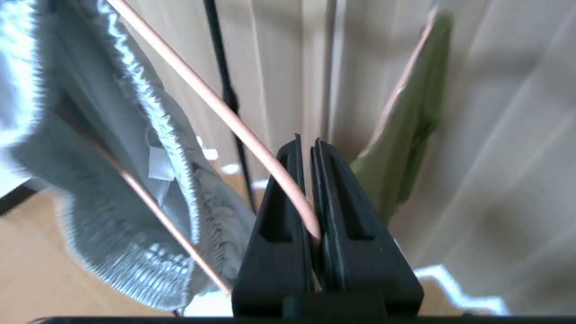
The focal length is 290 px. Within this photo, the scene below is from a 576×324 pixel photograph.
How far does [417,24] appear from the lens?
1.570ft

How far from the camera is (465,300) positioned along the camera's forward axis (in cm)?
102.3

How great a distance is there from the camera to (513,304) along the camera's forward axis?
3.136 feet

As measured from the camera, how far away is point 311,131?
0.785 metres

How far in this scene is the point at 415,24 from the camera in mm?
479

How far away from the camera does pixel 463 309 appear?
1000 millimetres
